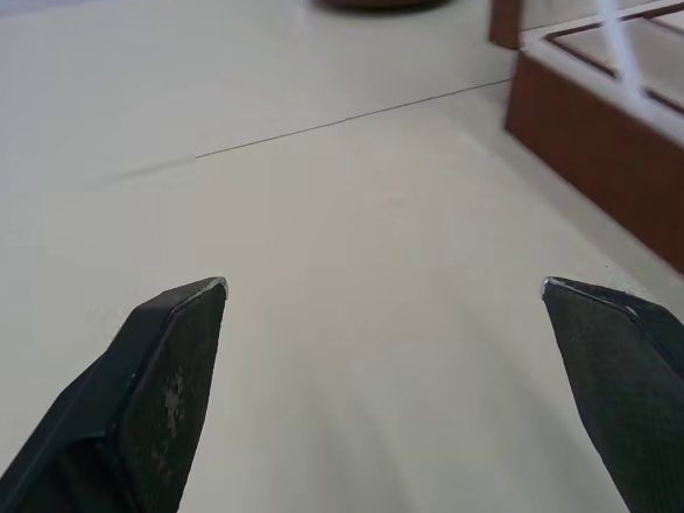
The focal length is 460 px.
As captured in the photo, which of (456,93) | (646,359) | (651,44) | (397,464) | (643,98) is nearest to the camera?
(646,359)

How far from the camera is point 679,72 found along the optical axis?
236 millimetres

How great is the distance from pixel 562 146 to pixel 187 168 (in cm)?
22.3

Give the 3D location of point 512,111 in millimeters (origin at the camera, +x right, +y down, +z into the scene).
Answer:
(104, -89, 277)

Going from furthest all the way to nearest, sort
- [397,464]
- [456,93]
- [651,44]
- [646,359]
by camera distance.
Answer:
[456,93] → [651,44] → [397,464] → [646,359]

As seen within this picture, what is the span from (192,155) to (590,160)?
236mm

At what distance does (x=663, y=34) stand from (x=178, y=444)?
0.323 metres

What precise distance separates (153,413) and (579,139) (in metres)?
0.241

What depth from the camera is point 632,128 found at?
202mm

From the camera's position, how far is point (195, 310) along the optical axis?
0.268 ft

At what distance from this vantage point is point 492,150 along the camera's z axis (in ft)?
0.923

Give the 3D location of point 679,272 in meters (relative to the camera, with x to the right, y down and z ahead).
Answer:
(0.150, 0.007, 0.200)

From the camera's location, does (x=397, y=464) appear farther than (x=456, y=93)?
No

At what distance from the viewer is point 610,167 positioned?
22.0 cm

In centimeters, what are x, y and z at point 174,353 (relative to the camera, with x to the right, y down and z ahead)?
(-2.6, 1.5, 7.1)

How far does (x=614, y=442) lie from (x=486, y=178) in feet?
0.688

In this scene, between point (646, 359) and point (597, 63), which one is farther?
point (597, 63)

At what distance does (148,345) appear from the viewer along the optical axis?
0.066 meters

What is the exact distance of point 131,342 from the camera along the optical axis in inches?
2.63

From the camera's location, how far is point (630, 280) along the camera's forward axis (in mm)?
204

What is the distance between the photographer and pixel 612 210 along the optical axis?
0.740ft

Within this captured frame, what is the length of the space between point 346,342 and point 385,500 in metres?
0.060

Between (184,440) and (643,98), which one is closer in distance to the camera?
(184,440)
